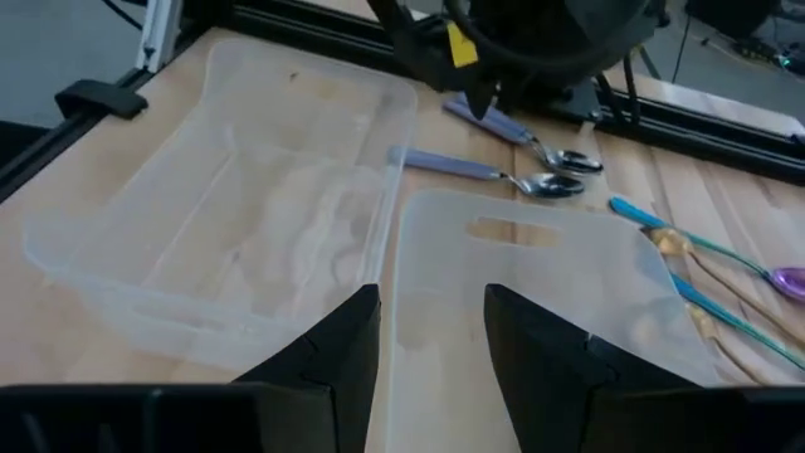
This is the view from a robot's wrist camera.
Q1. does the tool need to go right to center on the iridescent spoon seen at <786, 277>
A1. Yes

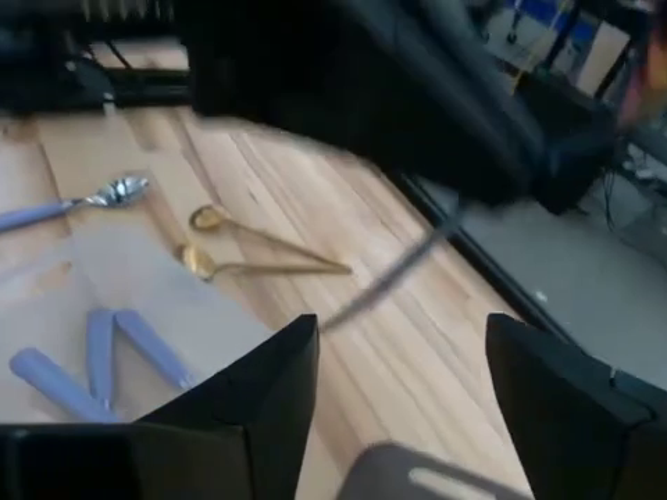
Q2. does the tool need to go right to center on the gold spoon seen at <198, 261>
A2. No

